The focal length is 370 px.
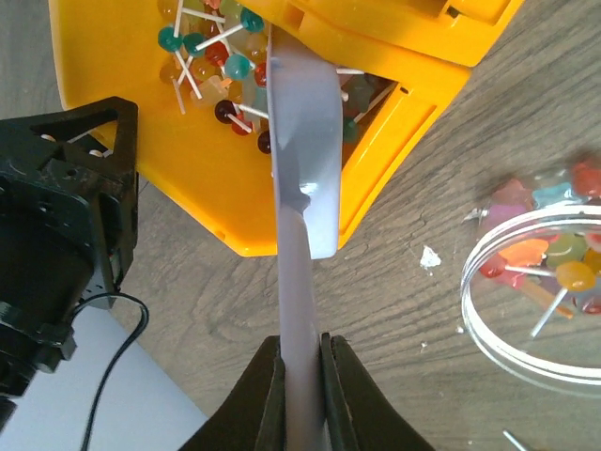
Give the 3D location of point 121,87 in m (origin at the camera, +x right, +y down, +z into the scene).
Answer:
(-0.108, -0.084, 0.221)

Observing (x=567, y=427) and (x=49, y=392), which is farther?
(x=49, y=392)

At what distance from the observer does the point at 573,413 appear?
0.782ft

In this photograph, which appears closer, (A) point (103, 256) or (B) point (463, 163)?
(A) point (103, 256)

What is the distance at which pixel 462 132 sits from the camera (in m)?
0.186

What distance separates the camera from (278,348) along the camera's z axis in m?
0.083

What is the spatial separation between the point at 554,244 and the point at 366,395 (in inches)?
6.24

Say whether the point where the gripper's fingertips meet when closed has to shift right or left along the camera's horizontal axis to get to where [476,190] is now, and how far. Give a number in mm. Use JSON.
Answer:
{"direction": "right", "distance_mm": 94}

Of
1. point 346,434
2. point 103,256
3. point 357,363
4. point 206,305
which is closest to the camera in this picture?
point 346,434

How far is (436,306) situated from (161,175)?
0.194 metres

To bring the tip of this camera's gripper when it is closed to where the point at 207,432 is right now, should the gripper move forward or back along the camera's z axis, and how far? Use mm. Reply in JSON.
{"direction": "back", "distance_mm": 41}

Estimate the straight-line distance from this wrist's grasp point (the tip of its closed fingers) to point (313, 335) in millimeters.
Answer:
17

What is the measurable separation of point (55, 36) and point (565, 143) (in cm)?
25.3

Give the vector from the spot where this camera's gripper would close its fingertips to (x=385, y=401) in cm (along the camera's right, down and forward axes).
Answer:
(1.3, -0.5, -3.4)

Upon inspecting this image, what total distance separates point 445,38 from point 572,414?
25.7cm

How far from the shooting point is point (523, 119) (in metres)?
0.170

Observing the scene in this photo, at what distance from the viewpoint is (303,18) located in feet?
0.401

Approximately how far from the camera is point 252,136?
0.805ft

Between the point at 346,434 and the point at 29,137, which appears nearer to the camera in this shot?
the point at 346,434

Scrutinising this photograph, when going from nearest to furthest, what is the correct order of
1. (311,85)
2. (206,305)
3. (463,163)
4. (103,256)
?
(311,85) < (103,256) < (463,163) < (206,305)

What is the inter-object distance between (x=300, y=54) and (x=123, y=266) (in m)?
0.139

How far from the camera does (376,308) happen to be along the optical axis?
27.8cm

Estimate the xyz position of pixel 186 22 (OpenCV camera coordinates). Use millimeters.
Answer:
(-68, -123, 219)

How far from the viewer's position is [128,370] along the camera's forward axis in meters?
0.596

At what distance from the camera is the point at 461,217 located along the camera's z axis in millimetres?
208

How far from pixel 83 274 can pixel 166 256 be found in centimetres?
24.3

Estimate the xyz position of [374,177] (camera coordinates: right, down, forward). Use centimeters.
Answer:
(3.5, -2.3, 17.2)
